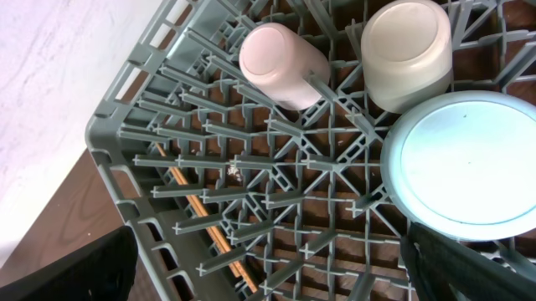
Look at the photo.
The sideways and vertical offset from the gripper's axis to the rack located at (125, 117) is 21.4 cm to the left and 5.4 cm down.
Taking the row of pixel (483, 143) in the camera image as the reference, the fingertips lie below it.
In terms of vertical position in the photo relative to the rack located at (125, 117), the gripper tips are further down.
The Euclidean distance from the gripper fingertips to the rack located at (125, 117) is 38.6 cm.
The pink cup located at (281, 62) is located 17.9 cm from the end effector's fingertips.
